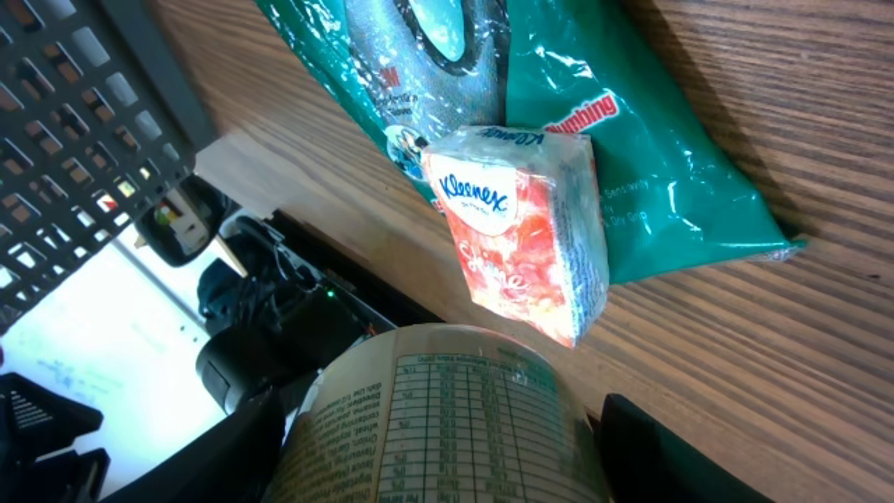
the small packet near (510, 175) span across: 5.2 centimetres
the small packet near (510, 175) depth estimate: 13.1 centimetres
